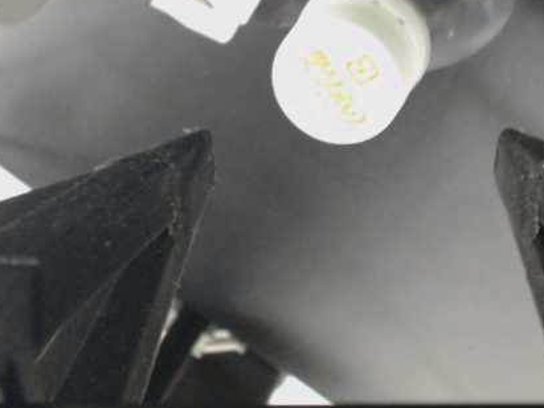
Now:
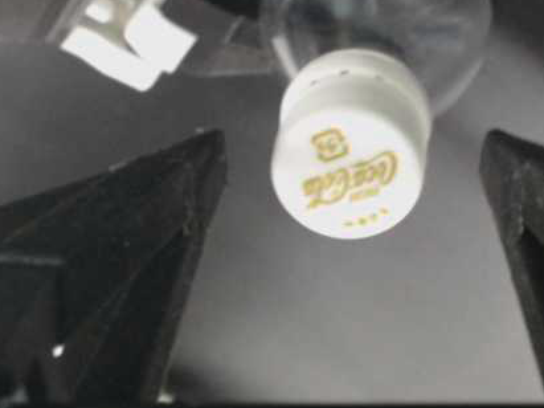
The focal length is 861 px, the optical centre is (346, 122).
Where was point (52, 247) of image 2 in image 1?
on the gripper
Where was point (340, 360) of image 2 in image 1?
[397, 330]
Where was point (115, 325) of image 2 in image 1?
on the gripper
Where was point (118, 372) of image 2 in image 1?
on the gripper
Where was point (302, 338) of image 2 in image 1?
[362, 304]
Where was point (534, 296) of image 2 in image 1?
on the gripper
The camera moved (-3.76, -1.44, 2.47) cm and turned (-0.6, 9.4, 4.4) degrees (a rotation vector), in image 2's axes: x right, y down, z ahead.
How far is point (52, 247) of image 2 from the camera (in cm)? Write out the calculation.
In image 1: it moves with the camera, so can't triangulate
Depth by eye ≈ 9.3 cm
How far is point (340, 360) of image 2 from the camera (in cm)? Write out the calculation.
In image 1: (397, 330)
Lens distortion: small
With the camera's turn undone = (397, 330) rotated by (0.6, -9.4, -4.4) degrees = (271, 322)
Parallax in x = 271 - 340 = -69 px
Pixels from centre = 271 - 346 = -75 px
Depth = (focal length · move right - pixels from centre · move ahead) / parallax = (861 · (-3.76) - (-75) · 2.47) / (-69) = (-3237.36 - (-185.25)) / (-69) = -3052.11 / (-69) = 44.2 cm
